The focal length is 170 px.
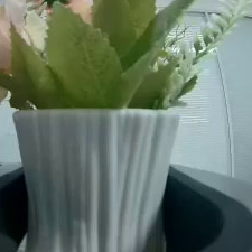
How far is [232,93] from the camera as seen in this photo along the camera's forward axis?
1.473 metres

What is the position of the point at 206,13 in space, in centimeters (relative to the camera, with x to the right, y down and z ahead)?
(89.1, -109.2, 145.8)

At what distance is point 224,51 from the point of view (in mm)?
1479

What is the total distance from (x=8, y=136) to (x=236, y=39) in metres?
2.398

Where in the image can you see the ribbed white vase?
(93, 222)

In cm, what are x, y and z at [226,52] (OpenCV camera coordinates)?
(102.2, -66.5, 148.1)

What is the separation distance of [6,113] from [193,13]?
6.830ft

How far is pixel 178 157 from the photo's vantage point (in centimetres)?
142.2

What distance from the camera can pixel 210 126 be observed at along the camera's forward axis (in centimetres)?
145.2

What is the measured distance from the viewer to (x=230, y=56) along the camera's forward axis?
4.863ft

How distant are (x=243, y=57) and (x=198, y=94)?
680mm

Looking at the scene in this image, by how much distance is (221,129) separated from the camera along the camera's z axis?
4.791ft

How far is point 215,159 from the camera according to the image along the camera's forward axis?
1.457 metres

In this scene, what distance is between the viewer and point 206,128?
1.450 meters
